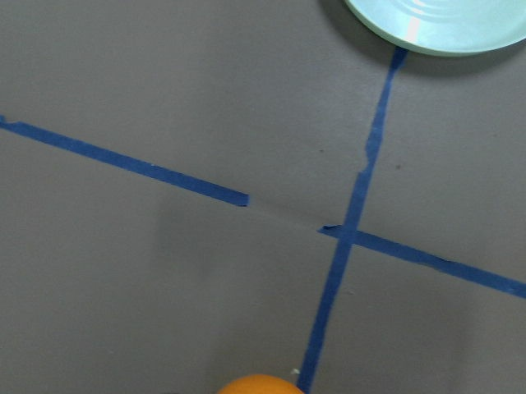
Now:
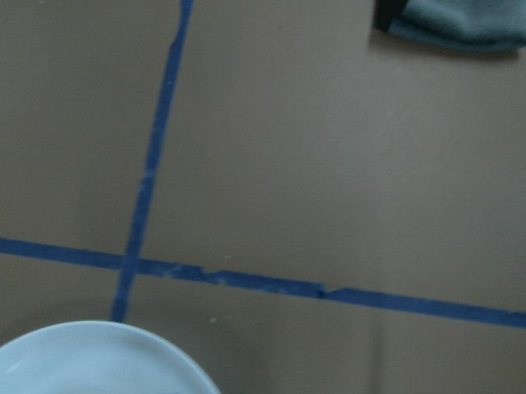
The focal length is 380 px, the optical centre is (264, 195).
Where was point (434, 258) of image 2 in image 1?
[102, 110]
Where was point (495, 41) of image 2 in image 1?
out of view
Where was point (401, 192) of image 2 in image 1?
[94, 53]
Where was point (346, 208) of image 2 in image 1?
[44, 60]
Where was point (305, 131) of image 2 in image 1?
out of view
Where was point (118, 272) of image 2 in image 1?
out of view
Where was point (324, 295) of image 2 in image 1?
[3, 125]
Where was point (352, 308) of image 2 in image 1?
[21, 138]
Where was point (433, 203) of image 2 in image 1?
[117, 67]
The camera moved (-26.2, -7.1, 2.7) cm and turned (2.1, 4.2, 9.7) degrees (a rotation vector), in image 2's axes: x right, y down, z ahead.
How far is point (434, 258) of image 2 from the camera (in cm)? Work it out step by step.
Match in image 1: (102, 110)
Lens distortion: small
Corrected for the turn = (102, 110) rotated by (-2.1, -4.2, -9.7) degrees = (58, 153)
Disparity in x = 58 - 434 = -376 px
Pixels from centre = 58 - 264 = -206 px
Depth = (focal length · move right - pixels from centre · move ahead) / disparity = (380 · (-26.2) - (-206) · 2.7) / (-376) = (-9956 - (-556.2)) / (-376) = -9399.8 / (-376) = 25.0 cm
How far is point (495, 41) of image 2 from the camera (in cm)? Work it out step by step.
Match in image 1: out of view, so can't triangulate
Depth ≈ 27.8 cm
